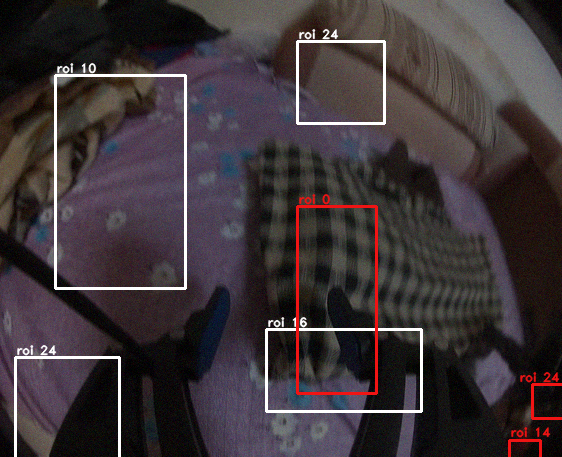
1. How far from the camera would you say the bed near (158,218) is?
184 millimeters or so.
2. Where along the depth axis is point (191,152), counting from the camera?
Maybe 239 millimeters.
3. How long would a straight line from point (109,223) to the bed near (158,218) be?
Around 54 millimeters, point to point.
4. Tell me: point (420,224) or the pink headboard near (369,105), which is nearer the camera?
Looks like point (420,224).
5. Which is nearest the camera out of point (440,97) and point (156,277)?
Point (156,277) is in front.
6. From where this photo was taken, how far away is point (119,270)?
I'd estimate 147 millimeters.
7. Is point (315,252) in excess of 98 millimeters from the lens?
Yes
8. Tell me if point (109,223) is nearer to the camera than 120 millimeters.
No
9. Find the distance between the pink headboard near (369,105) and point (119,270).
Just about 606 millimeters.
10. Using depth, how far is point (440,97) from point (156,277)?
Around 726 millimeters, point to point.
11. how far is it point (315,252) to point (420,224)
Estimated: 211 millimeters.
